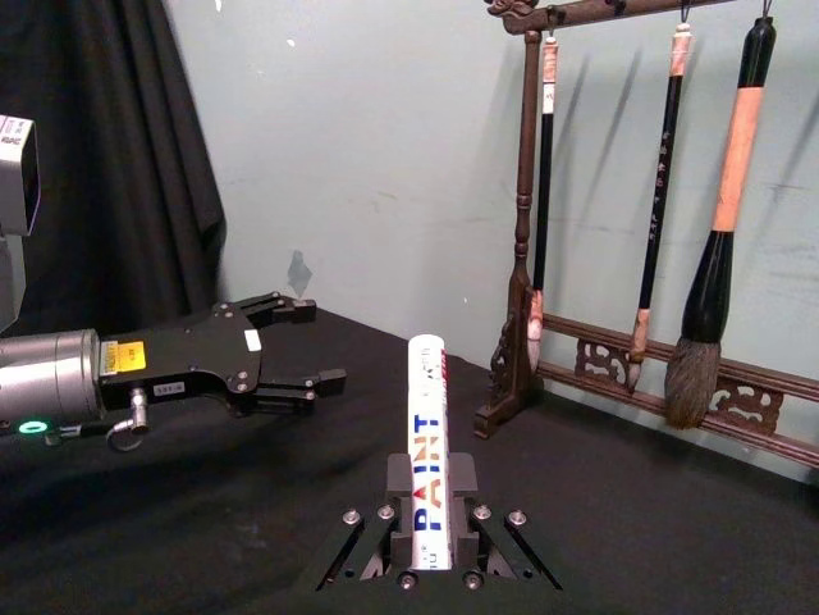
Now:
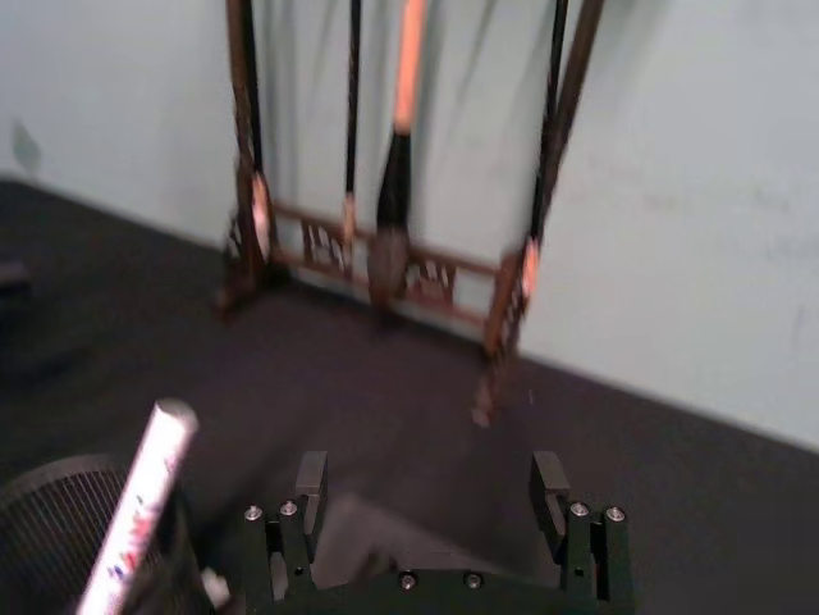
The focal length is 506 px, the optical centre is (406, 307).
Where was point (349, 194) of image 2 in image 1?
[645, 305]
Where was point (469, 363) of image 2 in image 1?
[794, 511]
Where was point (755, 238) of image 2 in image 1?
out of view
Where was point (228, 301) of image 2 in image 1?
[492, 414]
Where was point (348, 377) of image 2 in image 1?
[637, 511]
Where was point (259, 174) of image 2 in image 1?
[537, 287]
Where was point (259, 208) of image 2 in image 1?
[534, 320]
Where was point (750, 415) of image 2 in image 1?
out of view
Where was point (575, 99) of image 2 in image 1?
out of view
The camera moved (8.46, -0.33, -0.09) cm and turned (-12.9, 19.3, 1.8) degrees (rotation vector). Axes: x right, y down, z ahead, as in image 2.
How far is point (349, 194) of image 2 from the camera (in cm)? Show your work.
Match in image 1: (645, 305)
Lens distortion: small
With the camera's turn undone = (645, 305) rotated by (12.9, -19.3, -1.8) degrees = (460, 189)
Disparity in x = 460 - 349 = 111 px
Pixels from centre = 460 - 406 = 54 px
Depth = (focal length * move right - pixels from centre * move ahead) / disparity = (506 * 8.46 - 54 * (-0.09)) / 111 = (4280.76 - (-4.86)) / 111 = 4285.62 / 111 = 38.6 cm
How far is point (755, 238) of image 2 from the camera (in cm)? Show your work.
Match in image 1: out of view, so can't triangulate
Depth by eye ~ 33.7 cm
